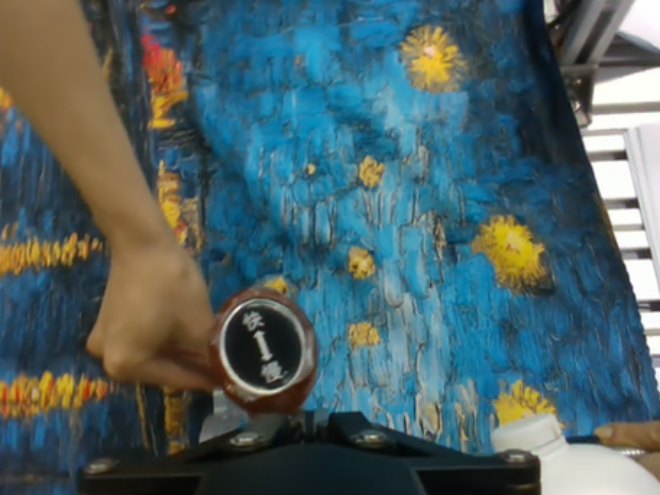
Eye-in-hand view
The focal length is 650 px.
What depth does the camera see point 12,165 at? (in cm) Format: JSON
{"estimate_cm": 55.2}
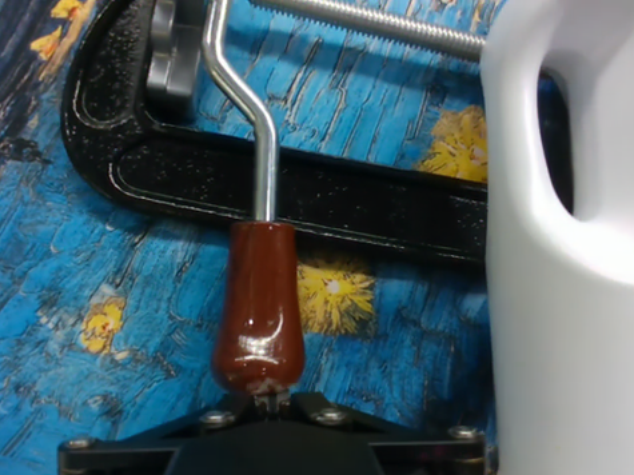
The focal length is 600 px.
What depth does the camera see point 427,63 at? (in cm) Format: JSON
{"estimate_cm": 35.2}
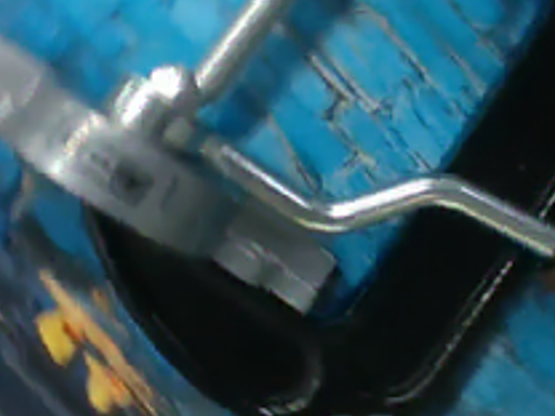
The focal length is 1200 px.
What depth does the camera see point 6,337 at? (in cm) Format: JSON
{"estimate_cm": 43.5}
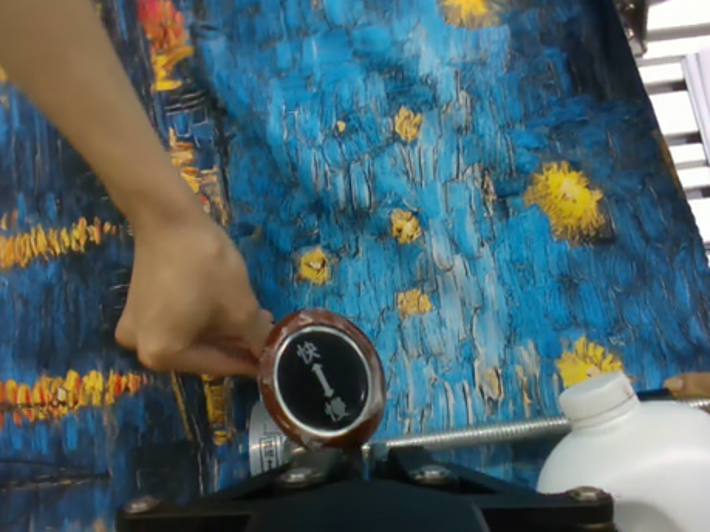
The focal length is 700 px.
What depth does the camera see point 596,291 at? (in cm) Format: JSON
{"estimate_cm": 47.7}
